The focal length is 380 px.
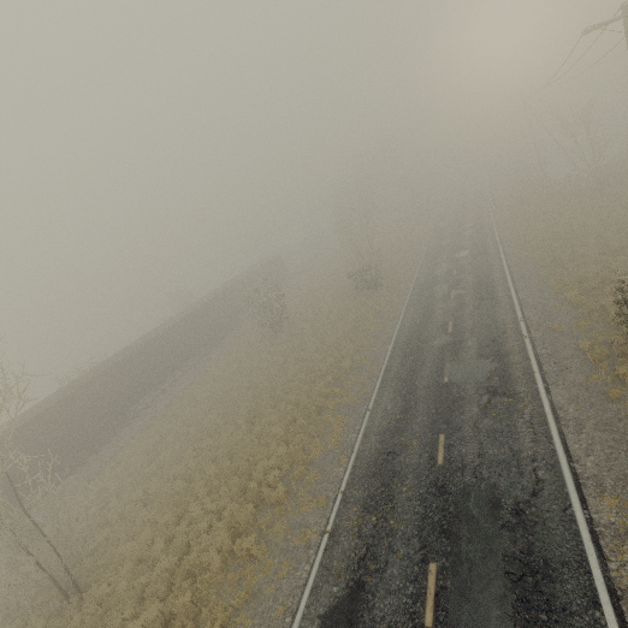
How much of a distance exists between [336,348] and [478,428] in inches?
545

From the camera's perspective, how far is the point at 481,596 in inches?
387

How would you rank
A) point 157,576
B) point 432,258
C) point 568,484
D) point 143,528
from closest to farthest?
point 568,484 < point 157,576 < point 143,528 < point 432,258

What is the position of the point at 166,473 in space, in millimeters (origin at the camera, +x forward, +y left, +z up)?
(21288, 8055, -8590)

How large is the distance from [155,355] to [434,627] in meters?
28.5

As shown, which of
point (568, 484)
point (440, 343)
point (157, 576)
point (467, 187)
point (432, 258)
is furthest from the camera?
point (467, 187)

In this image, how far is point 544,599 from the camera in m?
9.32

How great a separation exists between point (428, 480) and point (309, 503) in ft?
15.1

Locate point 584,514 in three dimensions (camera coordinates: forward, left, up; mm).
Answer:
(10727, -6956, -5133)

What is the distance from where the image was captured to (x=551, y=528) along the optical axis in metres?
10.7

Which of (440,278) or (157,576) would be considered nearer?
(157,576)

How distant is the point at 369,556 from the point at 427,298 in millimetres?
20075

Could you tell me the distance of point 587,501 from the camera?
11099 mm

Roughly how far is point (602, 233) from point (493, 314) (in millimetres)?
11141

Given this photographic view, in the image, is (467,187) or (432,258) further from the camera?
(467,187)

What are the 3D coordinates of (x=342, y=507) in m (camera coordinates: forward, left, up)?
(14.19, -0.95, -6.75)

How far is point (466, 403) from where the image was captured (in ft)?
53.7

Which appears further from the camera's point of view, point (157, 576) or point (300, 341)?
point (300, 341)

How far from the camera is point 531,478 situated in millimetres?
12186

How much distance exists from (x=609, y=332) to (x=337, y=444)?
12.3 meters
